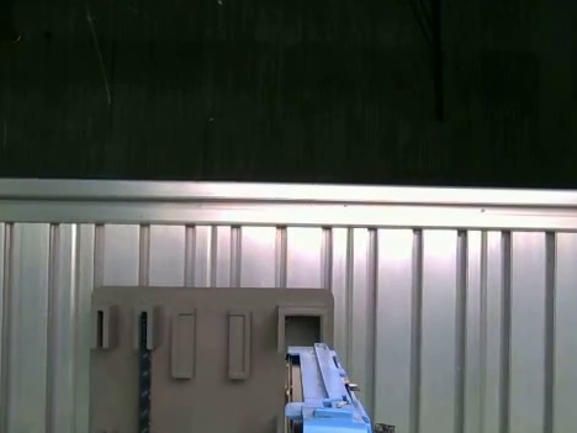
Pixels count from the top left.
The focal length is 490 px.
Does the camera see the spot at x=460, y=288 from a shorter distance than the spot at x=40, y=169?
yes
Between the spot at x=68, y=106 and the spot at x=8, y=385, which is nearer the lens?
the spot at x=8, y=385
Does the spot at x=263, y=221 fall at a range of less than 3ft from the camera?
yes
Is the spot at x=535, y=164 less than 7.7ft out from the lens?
yes
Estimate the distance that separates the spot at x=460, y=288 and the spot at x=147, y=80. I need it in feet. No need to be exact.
about 4ft
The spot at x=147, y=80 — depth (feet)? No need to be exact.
about 4ft
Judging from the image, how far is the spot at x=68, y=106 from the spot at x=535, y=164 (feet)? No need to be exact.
about 4ft
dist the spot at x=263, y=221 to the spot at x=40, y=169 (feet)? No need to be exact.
about 3ft
